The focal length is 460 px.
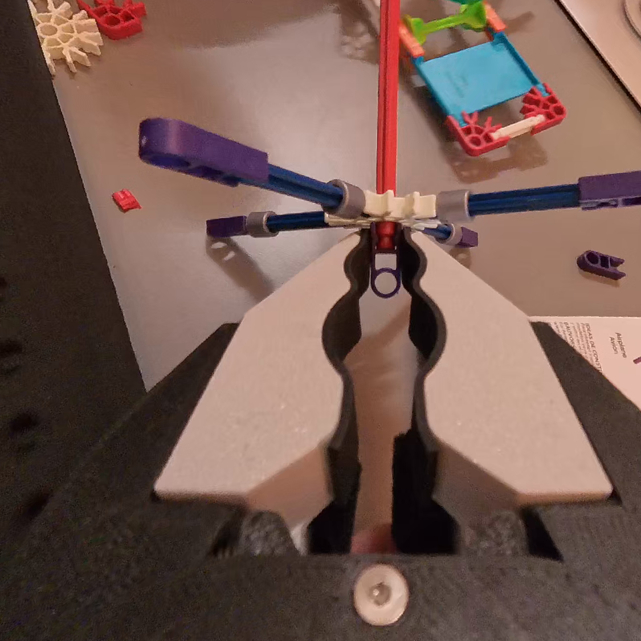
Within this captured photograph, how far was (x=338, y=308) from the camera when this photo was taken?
9.9 cm

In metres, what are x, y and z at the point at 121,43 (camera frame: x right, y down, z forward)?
(-0.090, -0.131, 0.216)

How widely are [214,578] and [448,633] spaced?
2.6cm

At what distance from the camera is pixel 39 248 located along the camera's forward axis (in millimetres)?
161

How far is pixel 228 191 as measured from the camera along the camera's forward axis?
0.200 m

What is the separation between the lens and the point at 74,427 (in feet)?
0.480

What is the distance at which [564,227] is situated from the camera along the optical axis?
0.714 ft

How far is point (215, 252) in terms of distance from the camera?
0.191 m

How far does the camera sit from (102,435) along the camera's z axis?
0.147m

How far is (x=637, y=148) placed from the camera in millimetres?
244

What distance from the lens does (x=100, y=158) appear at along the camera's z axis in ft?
0.646

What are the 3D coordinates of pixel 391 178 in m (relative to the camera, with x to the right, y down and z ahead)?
(0.023, -0.045, 0.136)

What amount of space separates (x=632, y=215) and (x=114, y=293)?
0.254 m

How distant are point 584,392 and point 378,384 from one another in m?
0.110

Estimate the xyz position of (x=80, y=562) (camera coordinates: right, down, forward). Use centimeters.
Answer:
(-2.8, 2.8, 6.4)
